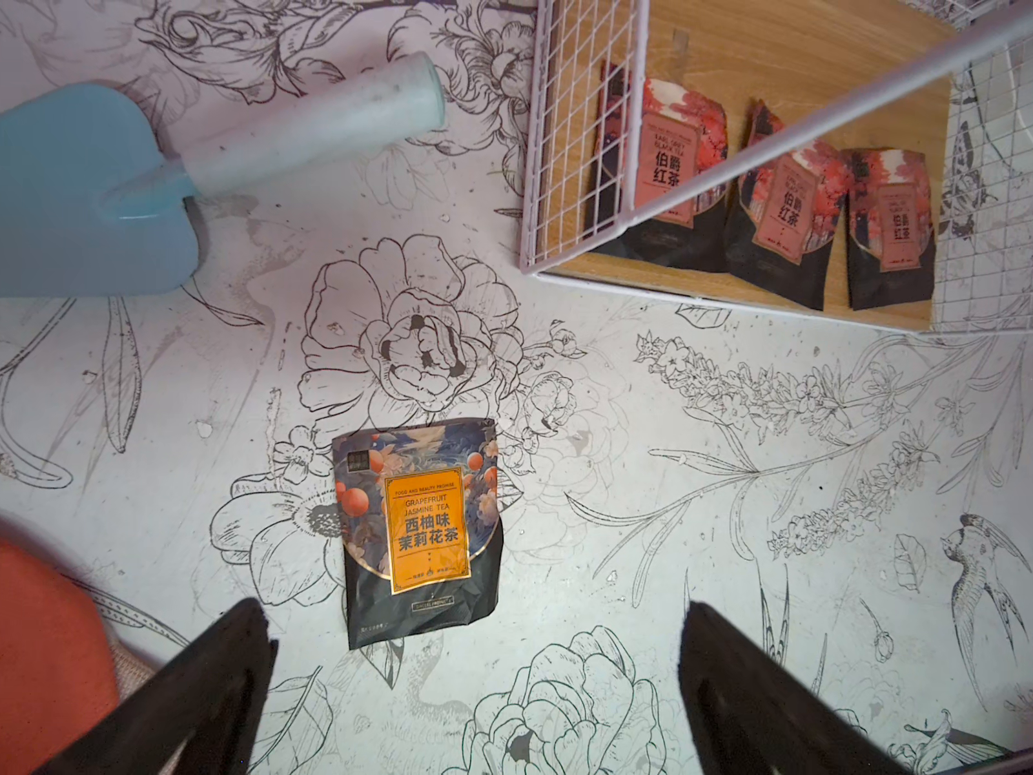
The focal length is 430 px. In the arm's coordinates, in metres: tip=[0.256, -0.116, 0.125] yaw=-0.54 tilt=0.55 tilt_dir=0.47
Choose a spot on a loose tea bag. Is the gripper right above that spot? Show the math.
Loose tea bag: at (416, 534)
Where the gripper would land: (404, 497)
Offset right in the image ≈ 0.006 m
Offset up in the image ≈ -0.016 m
Image right, in the arm's axes = (cos(yaw), sin(yaw)) = (cos(-0.54), sin(-0.54)) = (0.858, -0.514)
Image up, in the arm's axes = (-sin(yaw), cos(yaw)) = (0.514, 0.858)
Move = offset right · image right + offset up · image up = 0.006 · (0.858, -0.514) + (-0.016) · (0.514, 0.858) = (-0.003, -0.017) m
Target = tip + move = (0.256, -0.116) + (-0.003, -0.017) = (0.253, -0.133) m
Length of the move = √((-0.003)² + (-0.017)²) = 0.017 m
Lined up (within 0.02 m)? 0.017 < 0.02, so yes
